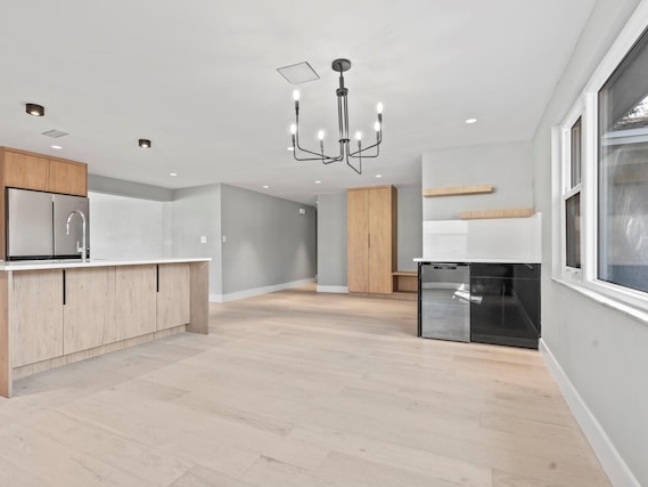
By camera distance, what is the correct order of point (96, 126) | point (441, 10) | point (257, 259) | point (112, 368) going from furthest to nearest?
point (257, 259), point (96, 126), point (112, 368), point (441, 10)

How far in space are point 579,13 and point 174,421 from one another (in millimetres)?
3296

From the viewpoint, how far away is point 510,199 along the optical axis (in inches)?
172

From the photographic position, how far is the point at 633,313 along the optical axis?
1.38 m

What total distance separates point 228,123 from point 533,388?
11.9 ft

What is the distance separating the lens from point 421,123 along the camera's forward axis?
371cm

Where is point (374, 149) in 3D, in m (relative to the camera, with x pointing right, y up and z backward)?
(0.67, 1.25, -4.71)

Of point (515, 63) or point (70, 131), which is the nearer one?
point (515, 63)

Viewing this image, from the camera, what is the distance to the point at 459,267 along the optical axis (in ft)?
12.6

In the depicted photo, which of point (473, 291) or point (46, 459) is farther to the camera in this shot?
point (473, 291)

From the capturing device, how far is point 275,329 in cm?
447

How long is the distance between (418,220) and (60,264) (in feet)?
20.8

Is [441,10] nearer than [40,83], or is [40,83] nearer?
[441,10]

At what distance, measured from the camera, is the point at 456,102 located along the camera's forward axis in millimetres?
3174

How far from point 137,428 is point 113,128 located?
3191mm

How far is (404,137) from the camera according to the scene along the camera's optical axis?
417 cm

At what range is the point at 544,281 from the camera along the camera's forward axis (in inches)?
131

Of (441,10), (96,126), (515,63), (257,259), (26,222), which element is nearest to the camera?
(441,10)

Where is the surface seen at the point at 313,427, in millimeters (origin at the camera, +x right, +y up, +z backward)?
(-58, -1048, -2006)

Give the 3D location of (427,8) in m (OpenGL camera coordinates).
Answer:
(0.57, 1.29, -1.94)

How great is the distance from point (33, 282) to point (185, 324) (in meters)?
1.76

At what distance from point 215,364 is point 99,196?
7.14 meters

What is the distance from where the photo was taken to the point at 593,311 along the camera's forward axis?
192 centimetres
